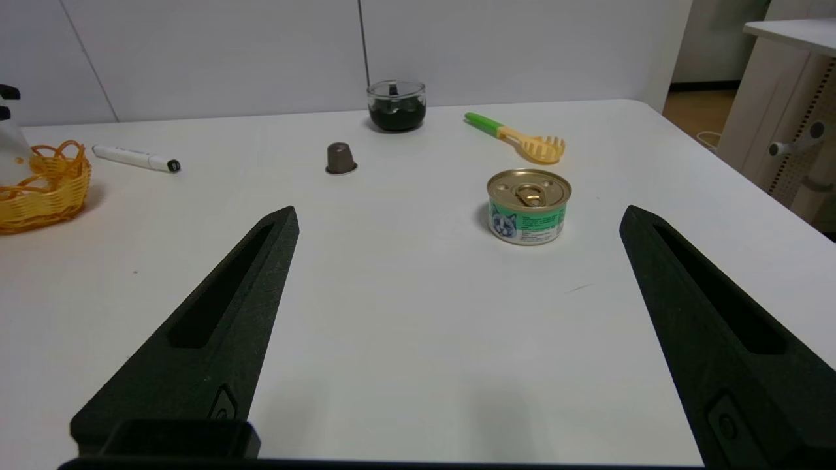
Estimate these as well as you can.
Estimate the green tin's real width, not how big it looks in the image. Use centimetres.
6.1cm

